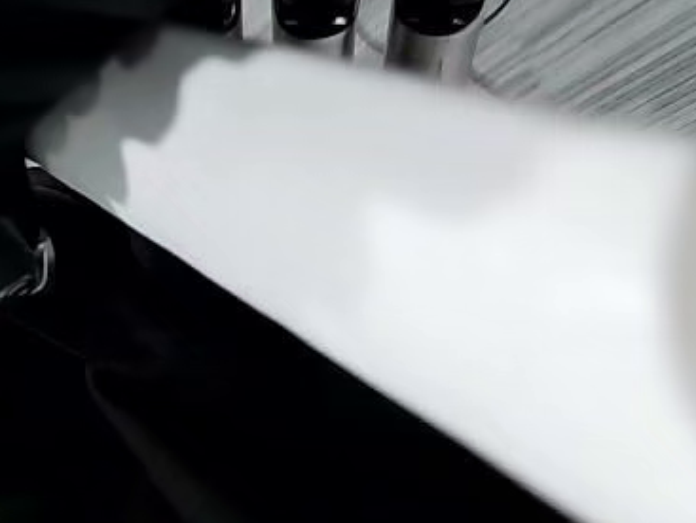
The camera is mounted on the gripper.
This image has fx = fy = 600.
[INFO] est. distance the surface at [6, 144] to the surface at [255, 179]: 1.4 inches
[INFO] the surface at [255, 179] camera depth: 2.7 inches
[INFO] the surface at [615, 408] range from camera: 2.3 inches
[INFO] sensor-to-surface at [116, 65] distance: 2.8 inches
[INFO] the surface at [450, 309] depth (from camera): 2.5 inches
